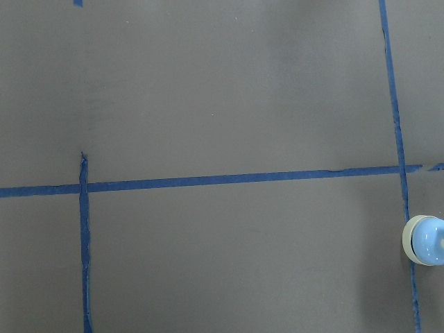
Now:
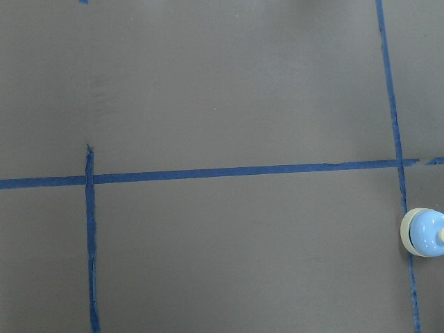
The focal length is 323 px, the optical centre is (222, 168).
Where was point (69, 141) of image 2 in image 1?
[62, 149]
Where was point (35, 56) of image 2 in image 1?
[27, 61]
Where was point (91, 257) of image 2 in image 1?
[85, 268]
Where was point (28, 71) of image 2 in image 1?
[20, 77]
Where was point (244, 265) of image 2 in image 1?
[242, 274]
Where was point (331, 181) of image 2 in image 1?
[332, 188]
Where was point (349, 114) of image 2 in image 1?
[351, 119]
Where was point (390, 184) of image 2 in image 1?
[392, 191]
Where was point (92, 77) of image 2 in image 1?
[86, 82]
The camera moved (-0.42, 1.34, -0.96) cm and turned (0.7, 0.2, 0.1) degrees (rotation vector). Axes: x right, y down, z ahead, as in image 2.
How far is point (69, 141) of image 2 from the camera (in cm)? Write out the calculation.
Same point in image 1: (62, 149)
Lens distortion: small
Without the rotation = (62, 149) rotated by (-0.7, -0.2, -0.1) degrees = (61, 153)
Parallax in y = 153 − 141 = 12 px
Pixels from centre = 153 − 168 = -15 px
Depth = (focal length × move down − pixels from centre × move ahead) / parallax = (323 × 1.34 − (-15) × (-0.96)) / 12 = (432.82 − 14.4) / 12 = 418.42 / 12 = 34.9 cm
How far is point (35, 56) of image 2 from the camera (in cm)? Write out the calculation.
Same point in image 1: (27, 61)
Lens distortion: small
Without the rotation = (27, 61) rotated by (-0.7, -0.2, -0.1) degrees = (26, 65)
Parallax in x = 26 − 35 = -9 px, too small to triangulate
Depth ≈ 35.7 cm
